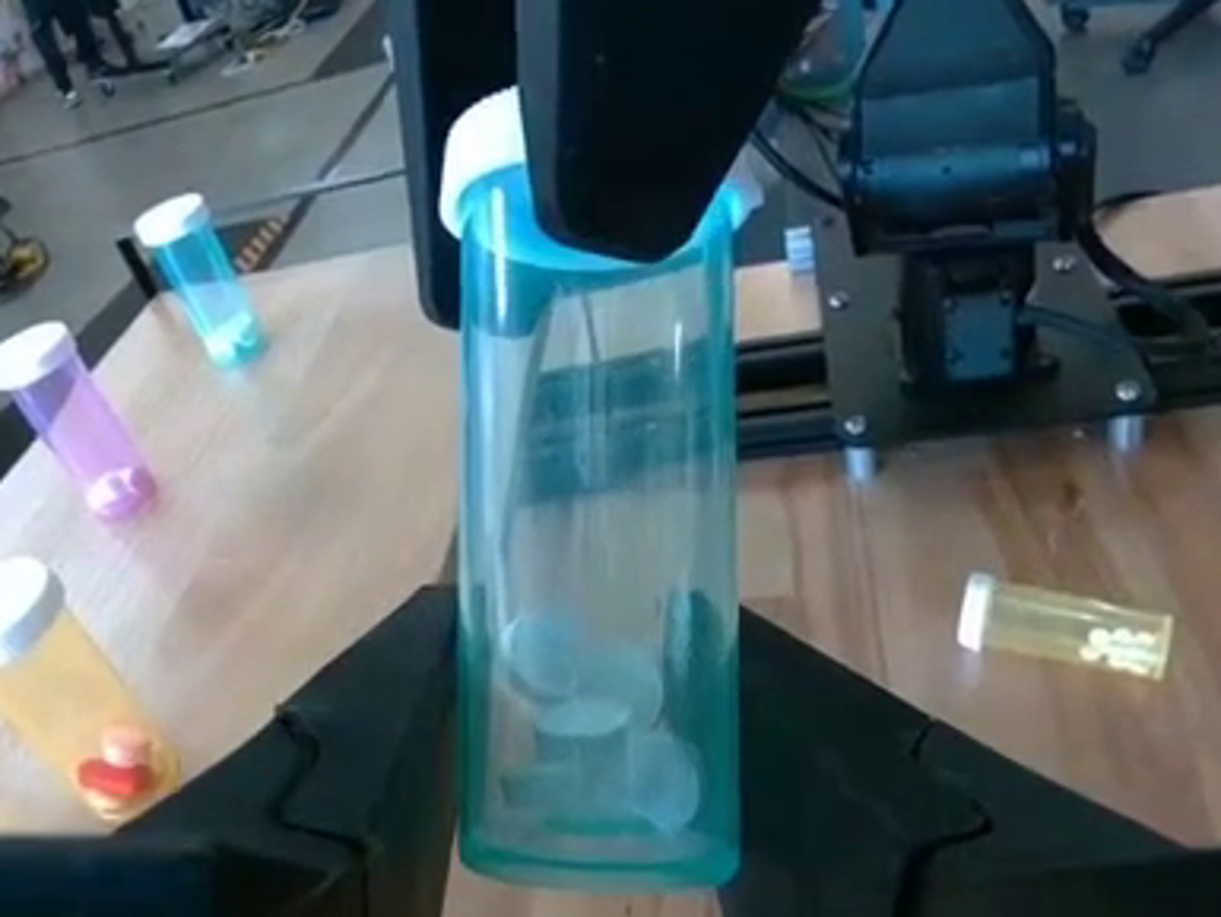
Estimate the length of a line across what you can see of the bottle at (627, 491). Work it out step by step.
Real span ~ 2.4 cm
Endpoints: (462, 487), (734, 495)
Span in the image = sqrt((734 - 462)**2 + (495 - 487)**2) = 272 px
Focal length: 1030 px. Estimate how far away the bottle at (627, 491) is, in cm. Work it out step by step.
Depth = focal length * real span / span in the image = 1030 * 2.4 / 272 = 9.1 cm
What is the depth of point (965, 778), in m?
0.066
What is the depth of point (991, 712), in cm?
34.8
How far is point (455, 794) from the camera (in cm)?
8.9
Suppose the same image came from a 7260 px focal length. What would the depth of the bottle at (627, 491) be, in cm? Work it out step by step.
Depth = focal length * real span / span in the image = 7260 * 2.4 / 272 = 64.1 cm
